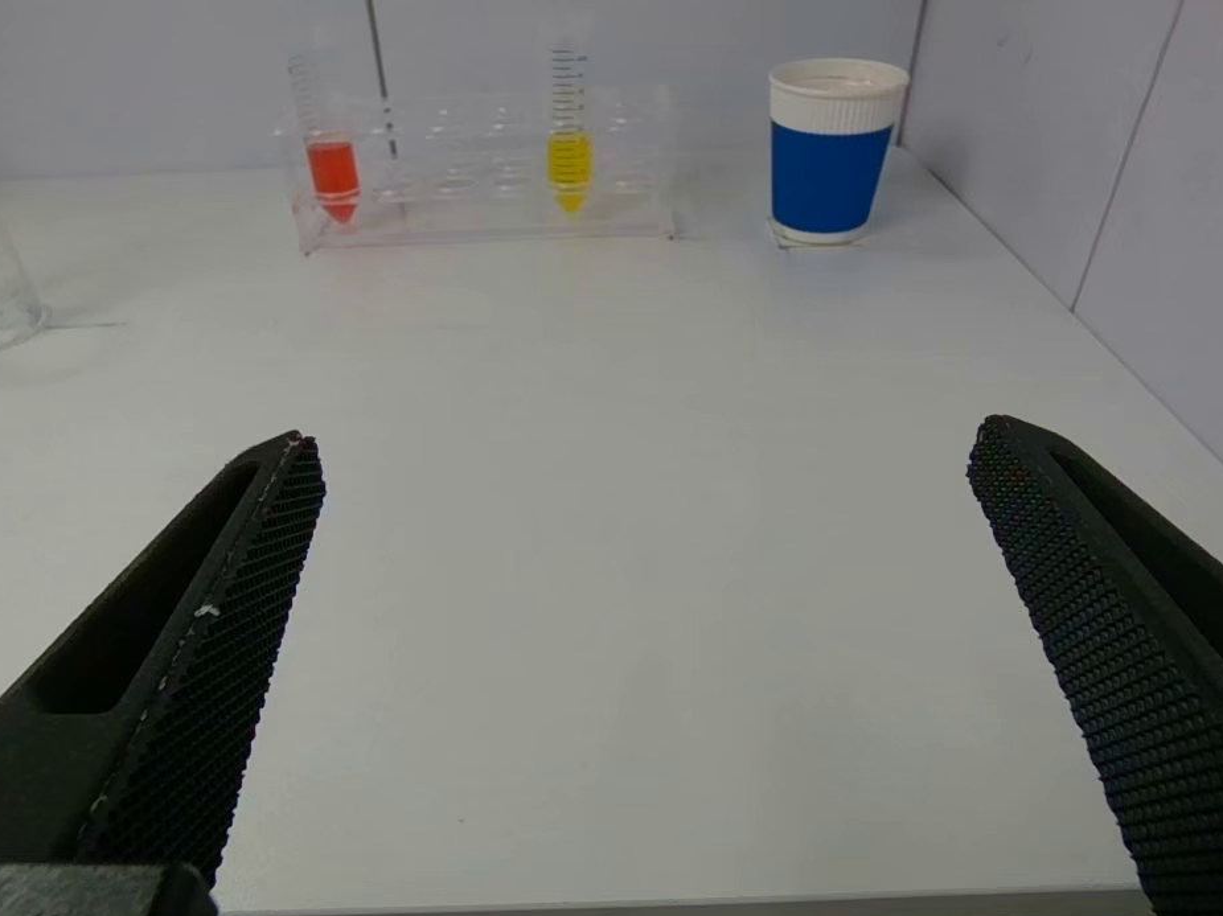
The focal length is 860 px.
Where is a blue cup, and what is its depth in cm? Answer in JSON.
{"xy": [834, 97], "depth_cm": 45.7}
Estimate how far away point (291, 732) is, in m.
0.256
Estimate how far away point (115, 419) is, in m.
0.397
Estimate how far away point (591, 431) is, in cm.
37.5
